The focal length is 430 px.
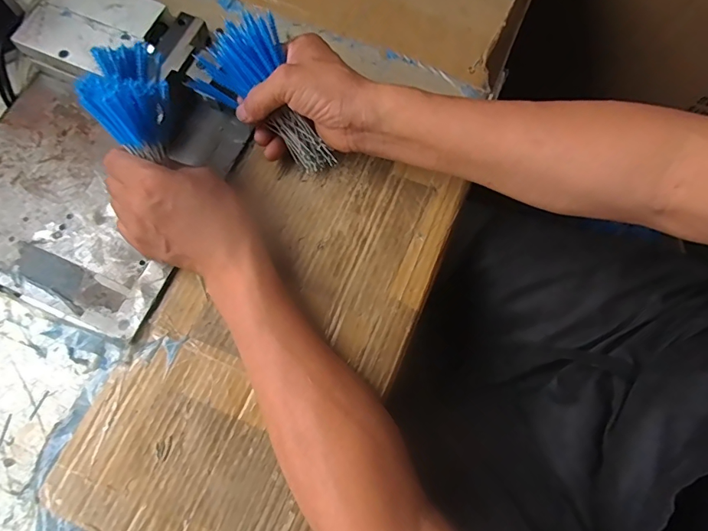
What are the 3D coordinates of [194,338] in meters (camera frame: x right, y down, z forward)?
(-0.137, 0.063, 0.366)

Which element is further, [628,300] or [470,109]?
[628,300]

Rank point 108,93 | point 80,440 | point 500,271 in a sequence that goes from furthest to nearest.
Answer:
point 500,271
point 80,440
point 108,93

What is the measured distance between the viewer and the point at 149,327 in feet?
1.197

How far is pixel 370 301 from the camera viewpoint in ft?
1.256

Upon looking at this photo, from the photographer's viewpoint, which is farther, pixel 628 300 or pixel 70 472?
pixel 628 300

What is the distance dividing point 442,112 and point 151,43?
28.1 centimetres

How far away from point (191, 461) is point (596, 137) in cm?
38.7

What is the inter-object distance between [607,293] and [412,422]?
240 mm

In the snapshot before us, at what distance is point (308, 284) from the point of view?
0.384 m

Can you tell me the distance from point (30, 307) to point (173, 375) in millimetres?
143

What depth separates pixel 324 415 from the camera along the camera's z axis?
0.961ft

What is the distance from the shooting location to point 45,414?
347mm

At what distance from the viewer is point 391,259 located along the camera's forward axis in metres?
0.396

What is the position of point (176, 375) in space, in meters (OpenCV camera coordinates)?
(-0.149, 0.092, 0.356)

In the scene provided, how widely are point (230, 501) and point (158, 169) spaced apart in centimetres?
26.1

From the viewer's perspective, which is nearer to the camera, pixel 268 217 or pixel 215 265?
pixel 215 265

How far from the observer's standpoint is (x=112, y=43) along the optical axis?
40.1 cm

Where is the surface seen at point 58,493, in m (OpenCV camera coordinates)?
(-0.226, 0.175, 0.323)

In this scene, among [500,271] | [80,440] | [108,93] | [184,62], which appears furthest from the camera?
[500,271]

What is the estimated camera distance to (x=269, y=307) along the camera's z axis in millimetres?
320

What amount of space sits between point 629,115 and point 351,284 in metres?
0.243

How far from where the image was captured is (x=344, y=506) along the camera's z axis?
0.270 meters
